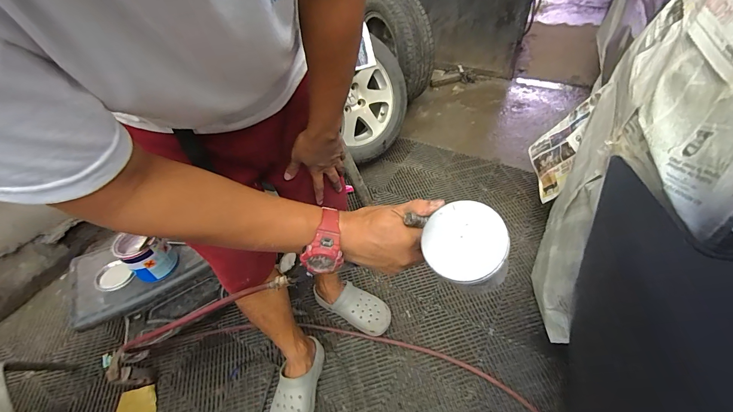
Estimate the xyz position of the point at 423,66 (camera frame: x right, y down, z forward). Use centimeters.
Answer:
(29.6, -72.5, 170.3)

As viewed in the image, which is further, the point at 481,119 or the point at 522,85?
the point at 522,85

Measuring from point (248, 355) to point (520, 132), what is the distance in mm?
1625

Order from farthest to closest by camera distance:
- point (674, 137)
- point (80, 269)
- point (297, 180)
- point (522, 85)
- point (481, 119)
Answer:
point (522, 85) > point (481, 119) > point (80, 269) > point (297, 180) > point (674, 137)

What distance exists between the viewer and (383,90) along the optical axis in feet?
4.925

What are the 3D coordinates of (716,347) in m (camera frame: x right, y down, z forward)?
(0.396, 0.160, 0.371)

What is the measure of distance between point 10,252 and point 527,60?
307.7 cm

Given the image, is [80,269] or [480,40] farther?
[480,40]

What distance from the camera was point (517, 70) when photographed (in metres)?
2.131

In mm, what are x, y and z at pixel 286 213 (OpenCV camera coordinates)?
(-94, 8, 385)

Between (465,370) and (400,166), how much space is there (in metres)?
0.942

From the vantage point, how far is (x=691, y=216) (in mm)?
359

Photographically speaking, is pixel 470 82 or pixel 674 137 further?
pixel 470 82

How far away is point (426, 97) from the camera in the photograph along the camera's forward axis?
2.104m

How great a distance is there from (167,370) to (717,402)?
124.2cm

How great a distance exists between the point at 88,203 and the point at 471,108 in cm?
196.6

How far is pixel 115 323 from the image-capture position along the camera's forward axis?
1157mm

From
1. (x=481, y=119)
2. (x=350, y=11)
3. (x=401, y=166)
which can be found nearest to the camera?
(x=350, y=11)

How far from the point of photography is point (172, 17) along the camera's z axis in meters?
0.241

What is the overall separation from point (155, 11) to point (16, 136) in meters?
0.122

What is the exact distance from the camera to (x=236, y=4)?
0.256 metres

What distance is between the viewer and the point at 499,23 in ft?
6.398

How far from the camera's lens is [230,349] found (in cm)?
106.0
